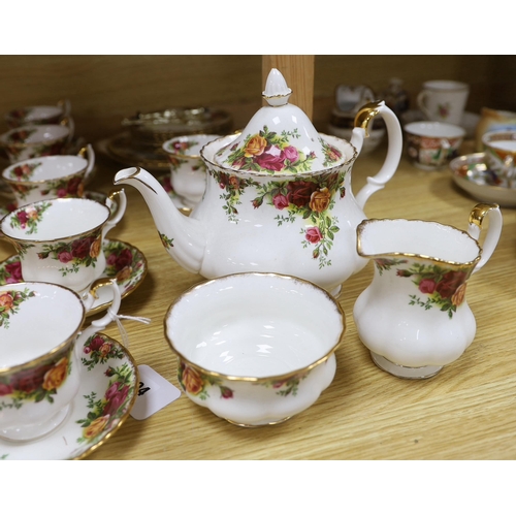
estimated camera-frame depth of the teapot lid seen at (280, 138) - 73.1 cm
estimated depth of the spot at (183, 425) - 66.7 cm
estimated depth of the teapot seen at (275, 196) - 71.9 cm
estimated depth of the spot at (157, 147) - 106.8 cm
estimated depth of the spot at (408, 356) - 68.0 cm
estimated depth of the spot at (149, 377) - 71.2 cm
